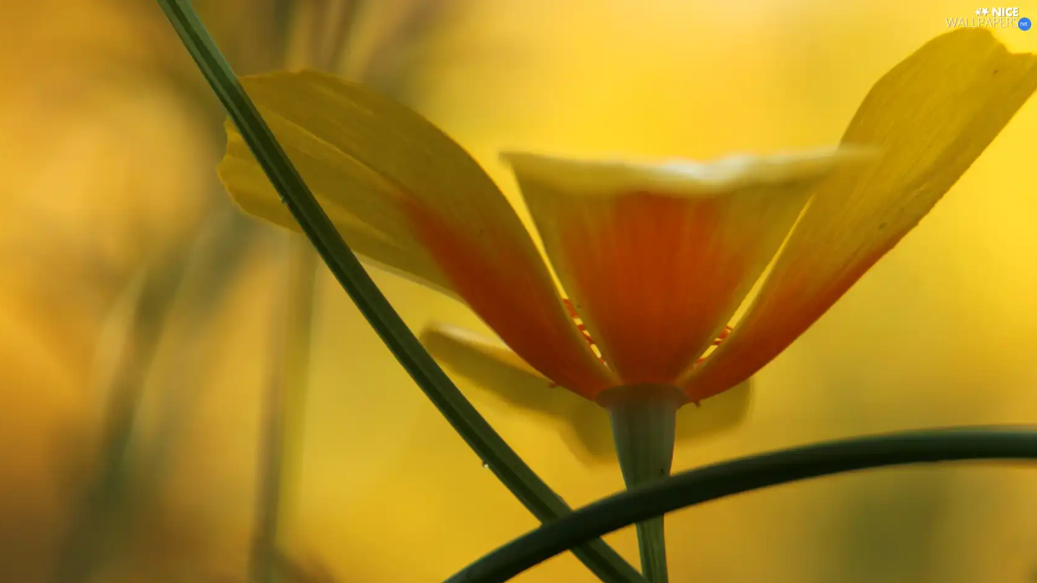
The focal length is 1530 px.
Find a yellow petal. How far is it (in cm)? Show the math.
Pixel: (411, 209)
Edges: (244, 78), (610, 379)
Size in the image = sqrt((610 - 244)^2 + (379 - 78)^2) = 474 px
Actual size: about 2.5 cm
Depth = focal length * actual size / size in the image = 1530 * 2.5 / 474 = 8.1 cm
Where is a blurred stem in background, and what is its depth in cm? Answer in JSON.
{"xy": [278, 486], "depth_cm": 15.7}
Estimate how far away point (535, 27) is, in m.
0.18
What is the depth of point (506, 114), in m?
0.18
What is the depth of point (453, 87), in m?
0.18
